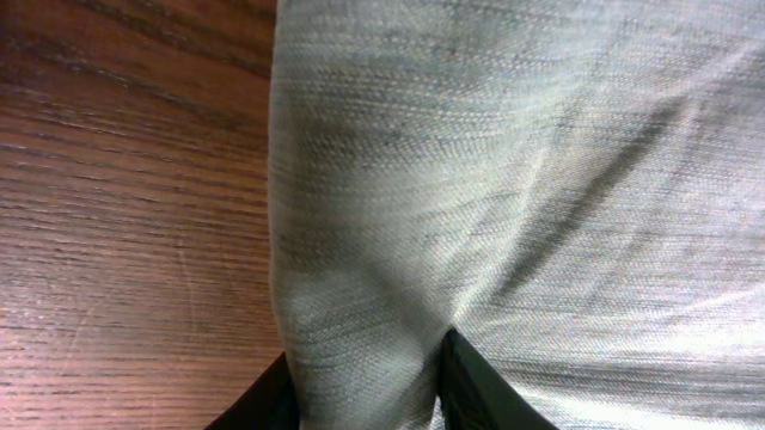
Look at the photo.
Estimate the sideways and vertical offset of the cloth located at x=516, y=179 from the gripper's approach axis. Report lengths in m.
Move the gripper 0.031 m to the right and 0.040 m up.
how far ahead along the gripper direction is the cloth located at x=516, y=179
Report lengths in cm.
Close to 1.3 cm.
